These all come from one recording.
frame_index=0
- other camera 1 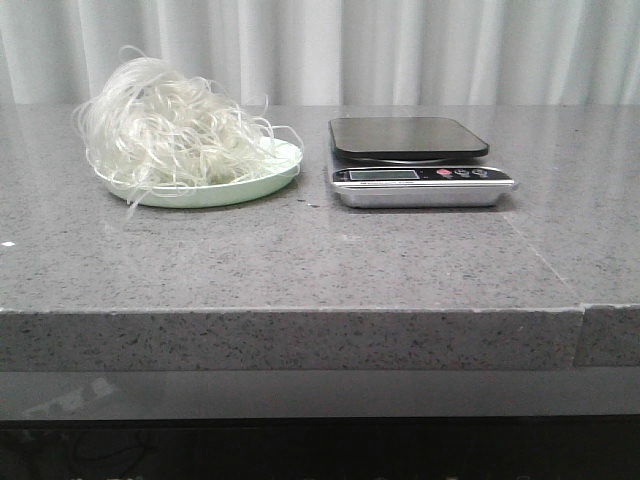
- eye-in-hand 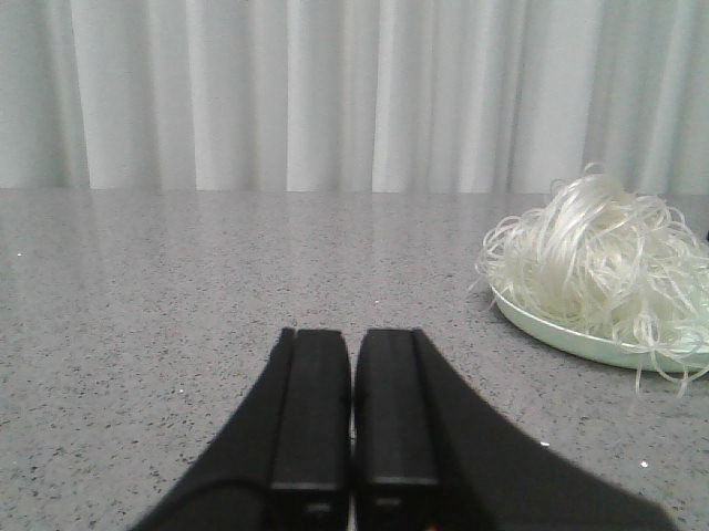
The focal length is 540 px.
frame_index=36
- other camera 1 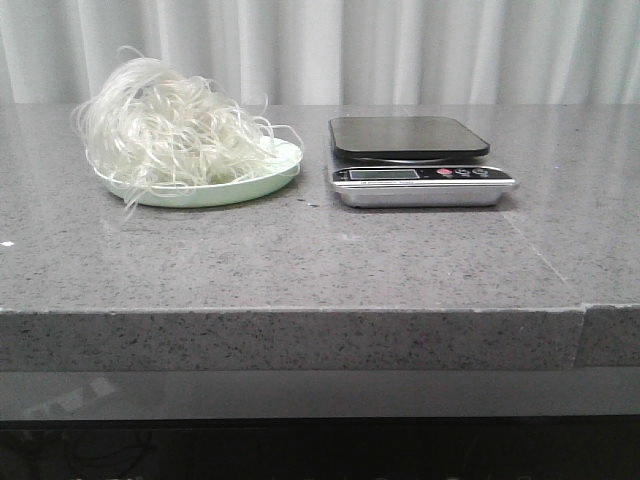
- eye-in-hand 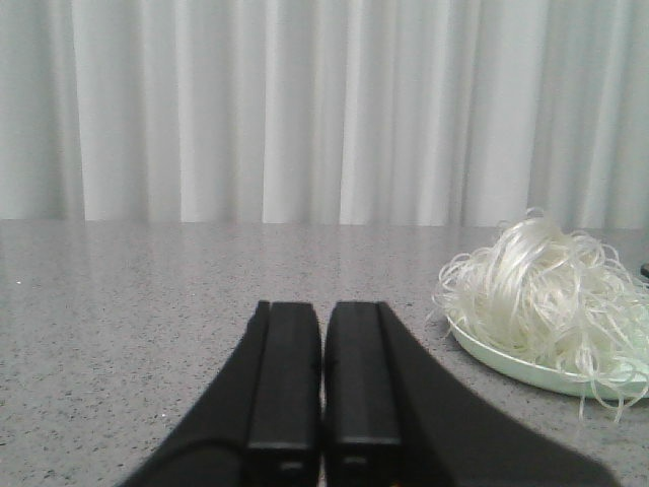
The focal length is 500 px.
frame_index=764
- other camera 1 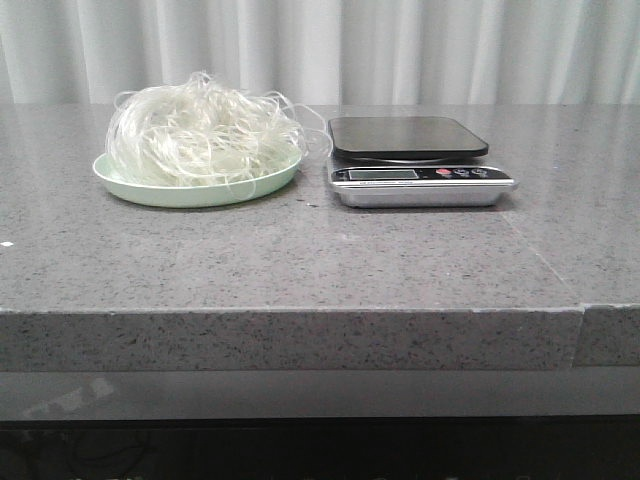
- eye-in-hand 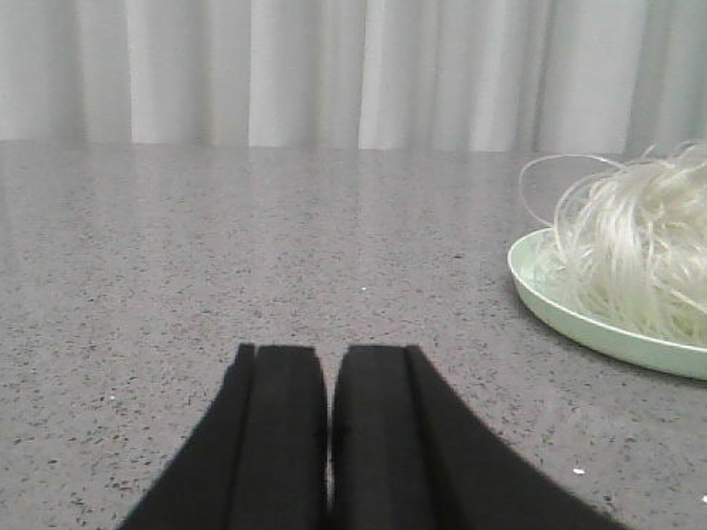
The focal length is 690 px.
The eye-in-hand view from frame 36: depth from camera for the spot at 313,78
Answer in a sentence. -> The range from the camera to the spot at 313,78 is 78 cm.
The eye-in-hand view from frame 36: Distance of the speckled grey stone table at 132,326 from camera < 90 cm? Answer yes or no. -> Yes.
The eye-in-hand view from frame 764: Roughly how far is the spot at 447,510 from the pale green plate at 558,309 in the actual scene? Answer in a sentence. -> Going straight from the spot at 447,510 to the pale green plate at 558,309 covers 29 cm.
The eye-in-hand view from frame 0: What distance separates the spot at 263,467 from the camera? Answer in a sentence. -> The spot at 263,467 is at a depth of 7 cm.
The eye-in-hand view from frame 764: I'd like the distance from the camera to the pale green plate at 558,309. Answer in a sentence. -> Measured from the camera, the pale green plate at 558,309 is 35 cm away.
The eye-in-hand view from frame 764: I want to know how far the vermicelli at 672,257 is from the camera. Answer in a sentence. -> The vermicelli at 672,257 is at a depth of 35 cm.
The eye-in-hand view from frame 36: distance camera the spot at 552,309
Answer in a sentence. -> The spot at 552,309 has a depth from the camera of 35 cm.
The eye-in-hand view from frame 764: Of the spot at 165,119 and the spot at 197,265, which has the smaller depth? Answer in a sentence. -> Of the two, the spot at 165,119 and the spot at 197,265, the one nearest the camera is the spot at 197,265.
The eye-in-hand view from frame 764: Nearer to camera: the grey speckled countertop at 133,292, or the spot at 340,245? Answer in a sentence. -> Between the grey speckled countertop at 133,292 and the spot at 340,245, the one closer to the camera is the grey speckled countertop at 133,292.
